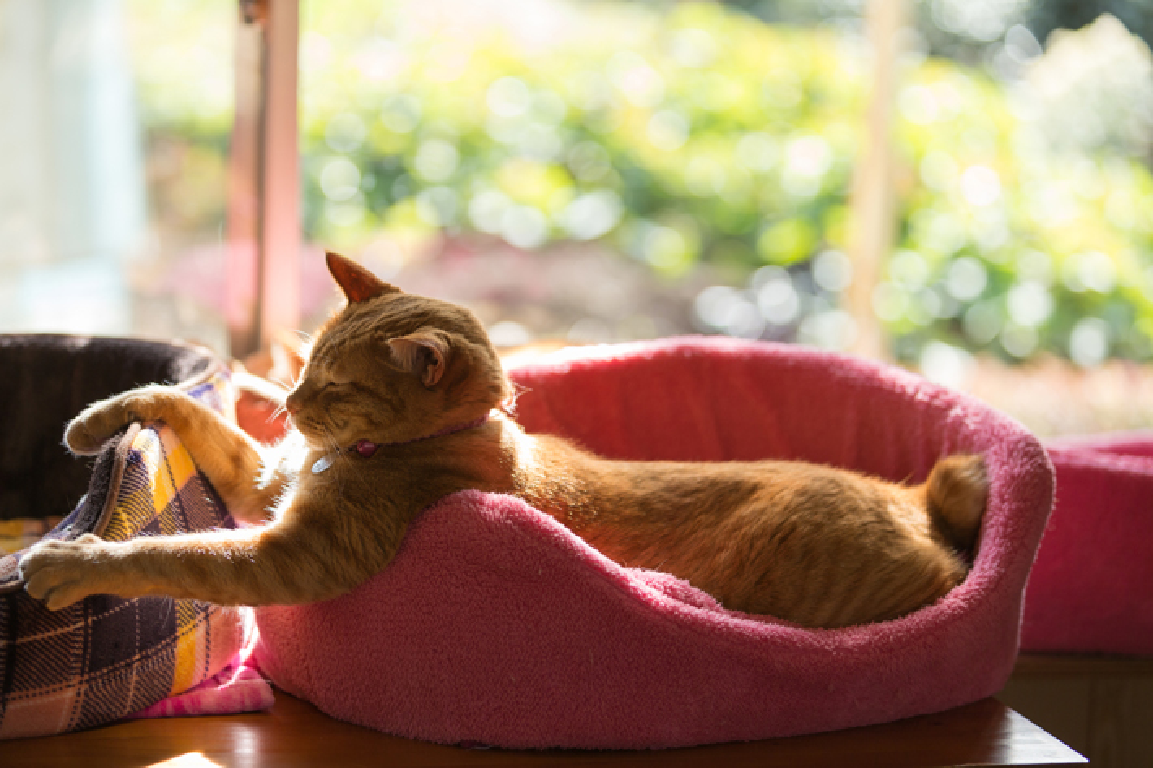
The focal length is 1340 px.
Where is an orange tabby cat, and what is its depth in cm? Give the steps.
Position in the image: (457, 437)
Edge pixels: (73, 450), (976, 528)
Size in pixels = sqrt((976 - 73)^2 + (528 - 450)^2) = 906 px
Real size ≈ 52.2 cm
Depth = focal length * real size / size in pixels = 1340 * 52.2 / 906 = 77.2 cm
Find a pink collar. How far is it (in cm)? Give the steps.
Position in the image: (372, 447)
Edge pixels: (312, 465), (487, 419)
Size in pixels = sqrt((487 - 312)^2 + (465 - 419)^2) = 181 px
Real size ≈ 10.1 cm
Depth = focal length * real size / size in pixels = 1340 * 10.1 / 181 = 74.8 cm
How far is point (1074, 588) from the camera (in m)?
0.96
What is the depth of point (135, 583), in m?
0.67
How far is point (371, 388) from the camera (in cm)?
74.1
